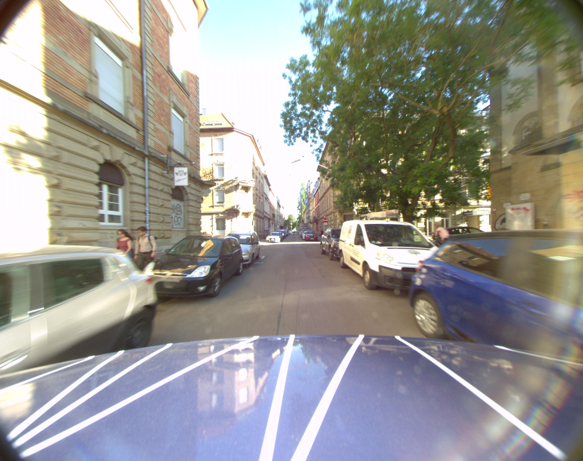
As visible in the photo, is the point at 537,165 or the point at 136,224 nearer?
the point at 136,224

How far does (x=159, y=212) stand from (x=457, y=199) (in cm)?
1274

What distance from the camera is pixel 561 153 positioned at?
4.87 m

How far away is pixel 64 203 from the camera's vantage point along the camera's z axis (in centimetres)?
525

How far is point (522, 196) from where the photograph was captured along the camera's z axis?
9667 mm

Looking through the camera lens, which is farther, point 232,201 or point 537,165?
point 232,201

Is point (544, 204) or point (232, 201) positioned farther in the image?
point (232, 201)

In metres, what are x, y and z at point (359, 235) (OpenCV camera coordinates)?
(2.08, 0.08, 6.39)

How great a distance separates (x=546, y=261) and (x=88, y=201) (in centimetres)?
902

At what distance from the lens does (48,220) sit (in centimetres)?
490

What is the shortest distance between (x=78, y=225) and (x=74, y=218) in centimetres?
19

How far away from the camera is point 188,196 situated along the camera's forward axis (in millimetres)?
11139

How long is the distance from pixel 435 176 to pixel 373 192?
15.2ft

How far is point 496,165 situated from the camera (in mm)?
13701

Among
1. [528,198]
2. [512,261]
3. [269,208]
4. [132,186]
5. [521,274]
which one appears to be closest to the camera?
[521,274]

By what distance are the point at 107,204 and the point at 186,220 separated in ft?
13.2

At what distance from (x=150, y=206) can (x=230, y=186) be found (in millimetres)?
18718

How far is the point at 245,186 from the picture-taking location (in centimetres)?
2642

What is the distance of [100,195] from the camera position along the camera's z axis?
6704 millimetres

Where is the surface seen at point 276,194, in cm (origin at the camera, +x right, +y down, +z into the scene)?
(-549, -1282, 6808)

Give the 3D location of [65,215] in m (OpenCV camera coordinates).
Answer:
(-5.84, -0.43, 5.26)

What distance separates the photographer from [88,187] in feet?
19.3

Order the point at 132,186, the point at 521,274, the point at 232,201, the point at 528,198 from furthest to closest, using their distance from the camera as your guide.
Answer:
the point at 232,201
the point at 528,198
the point at 132,186
the point at 521,274
